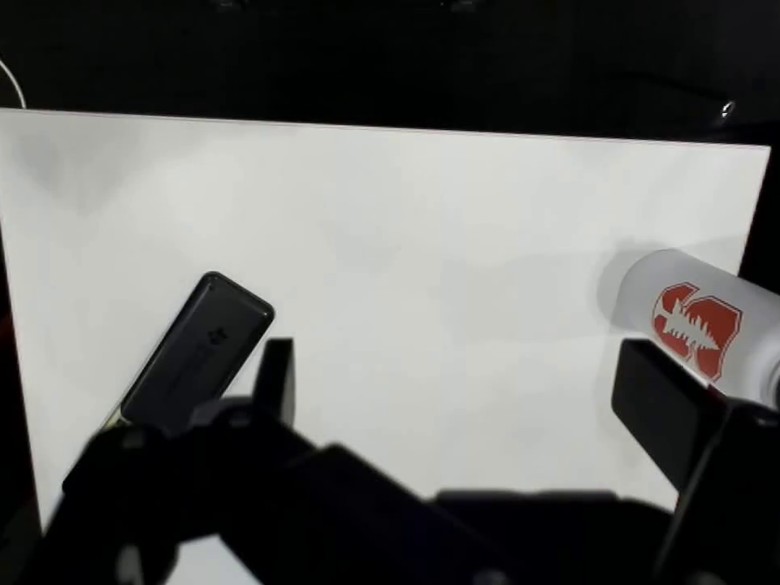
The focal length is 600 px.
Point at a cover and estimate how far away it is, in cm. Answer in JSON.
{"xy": [199, 353], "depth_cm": 62.6}
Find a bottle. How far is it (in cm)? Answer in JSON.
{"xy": [698, 325], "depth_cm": 51.6}
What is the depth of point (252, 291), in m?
0.616
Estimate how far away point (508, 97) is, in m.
1.344
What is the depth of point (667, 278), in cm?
57.4
